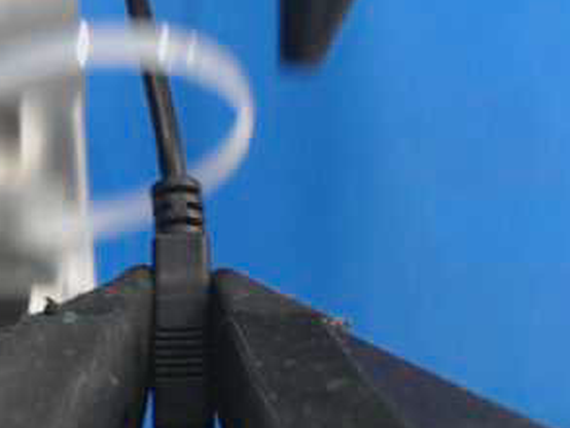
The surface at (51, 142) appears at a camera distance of 20.8 centimeters.
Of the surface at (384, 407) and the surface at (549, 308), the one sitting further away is the surface at (549, 308).
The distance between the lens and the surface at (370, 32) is 27.9 centimeters.
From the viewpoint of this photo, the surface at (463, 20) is 28.8 centimeters away.
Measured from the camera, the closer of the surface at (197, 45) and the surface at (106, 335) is the surface at (106, 335).
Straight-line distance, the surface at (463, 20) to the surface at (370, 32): 2.3 centimeters.
